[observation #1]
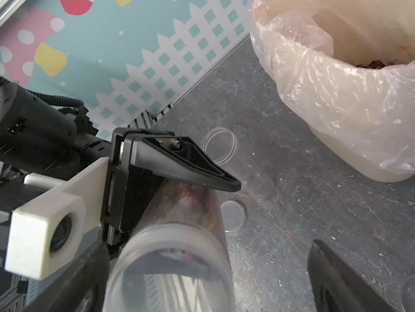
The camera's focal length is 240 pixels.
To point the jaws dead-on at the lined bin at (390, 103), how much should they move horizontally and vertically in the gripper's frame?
Right: 125 mm, up: 26 mm
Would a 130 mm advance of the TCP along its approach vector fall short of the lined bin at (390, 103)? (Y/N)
N
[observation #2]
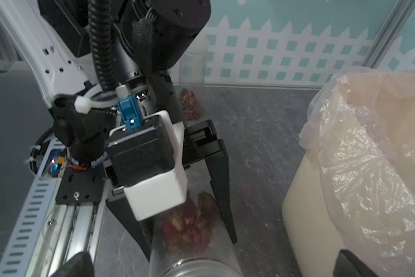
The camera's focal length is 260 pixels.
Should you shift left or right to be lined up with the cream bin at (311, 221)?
Right
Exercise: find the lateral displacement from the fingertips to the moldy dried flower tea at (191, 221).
Left: 19 mm
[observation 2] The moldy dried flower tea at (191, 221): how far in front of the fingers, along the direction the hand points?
Approx. 85 mm
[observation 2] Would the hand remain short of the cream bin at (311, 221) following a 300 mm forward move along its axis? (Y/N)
N
